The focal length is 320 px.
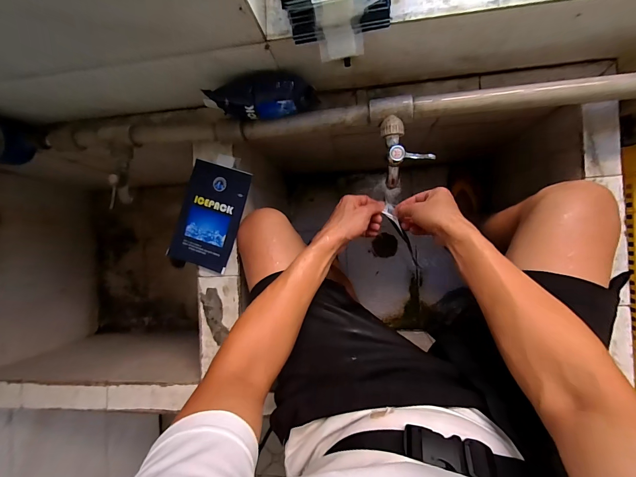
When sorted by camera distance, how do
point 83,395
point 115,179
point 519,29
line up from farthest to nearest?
1. point 83,395
2. point 115,179
3. point 519,29

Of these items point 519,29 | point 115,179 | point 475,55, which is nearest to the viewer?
point 519,29

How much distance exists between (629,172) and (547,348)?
0.437m

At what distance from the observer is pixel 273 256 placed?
0.518 m

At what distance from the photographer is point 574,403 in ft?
0.906

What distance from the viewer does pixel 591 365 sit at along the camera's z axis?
279 mm

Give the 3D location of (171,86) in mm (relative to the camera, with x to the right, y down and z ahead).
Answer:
(-256, -265, 550)

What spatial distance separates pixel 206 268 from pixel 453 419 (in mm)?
451

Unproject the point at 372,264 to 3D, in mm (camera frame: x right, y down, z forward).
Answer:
(160, 77, 923)

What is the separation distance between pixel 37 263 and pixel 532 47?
120.6cm

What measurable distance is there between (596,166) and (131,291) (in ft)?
4.014

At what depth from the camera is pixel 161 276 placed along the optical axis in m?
1.020

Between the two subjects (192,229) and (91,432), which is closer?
(192,229)

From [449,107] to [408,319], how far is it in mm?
620

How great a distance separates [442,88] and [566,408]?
0.460 meters

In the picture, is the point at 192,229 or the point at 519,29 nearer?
the point at 519,29

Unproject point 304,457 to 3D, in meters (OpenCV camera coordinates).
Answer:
(-0.017, 0.280, 0.405)

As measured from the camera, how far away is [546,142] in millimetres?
576

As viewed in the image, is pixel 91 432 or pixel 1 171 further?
pixel 91 432

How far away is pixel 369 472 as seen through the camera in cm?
26.6

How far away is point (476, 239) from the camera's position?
1.304 ft

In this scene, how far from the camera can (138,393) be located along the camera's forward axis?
0.613 metres

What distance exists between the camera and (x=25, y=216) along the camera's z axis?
0.847 metres
